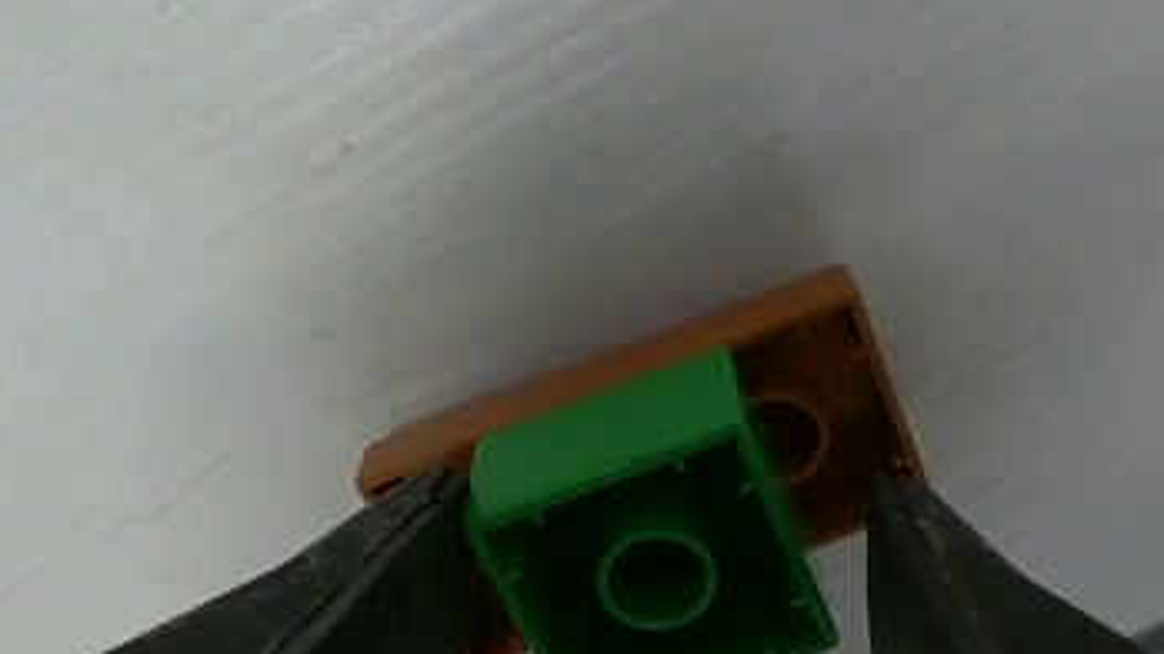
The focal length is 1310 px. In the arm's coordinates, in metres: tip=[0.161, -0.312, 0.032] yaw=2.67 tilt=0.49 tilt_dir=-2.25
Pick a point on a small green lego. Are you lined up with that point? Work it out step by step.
Small green lego: at (638, 542)
Spot straight below the gripper: (665, 503)
Gap right in the image ≈ -0.003 m
Gap up in the image ≈ -0.003 m
Image right, in the arm's axes = (cos(yaw), sin(yaw)) = (cos(2.67), sin(2.67)) = (-0.891, 0.454)
Image up, in the arm's axes = (-sin(yaw), cos(yaw)) = (-0.454, -0.891)
Move = gap right * image right + gap up * image up = -0.003 * (-0.891, 0.454) + (-0.003) * (-0.454, -0.891) = (0.004, 0.001) m
Target = tip + move = (0.161, -0.312) + (0.004, 0.001) = (0.165, -0.311) m
Distance to move = sqrt(0.004^2 + 0.001^2) = 0.004 m
Lined up (within 0.02 m)? 0.004 < 0.02, so yes
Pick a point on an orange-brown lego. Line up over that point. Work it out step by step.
Orange-brown lego: at (822, 395)
Spot straight below the gripper: (665, 503)
Gap right in the image ≈ 0.021 m
Gap up in the image ≈ 0.006 m
Image right, in the arm's axes = (cos(yaw), sin(yaw)) = (cos(2.67), sin(2.67)) = (-0.891, 0.454)
Image up, in the arm's axes = (-sin(yaw), cos(yaw)) = (-0.454, -0.891)
Move = gap right * image right + gap up * image up = 0.021 * (-0.891, 0.454) + 0.006 * (-0.454, -0.891) = (-0.021, 0.004) m
Target = tip + move = (0.161, -0.312) + (-0.021, 0.004) = (0.140, -0.308) m
Distance to move = sqrt((-0.021)^2 + 0.004^2) = 0.021 m
Already lined up (within 0.02 m)? 0.021 >= 0.02, so no
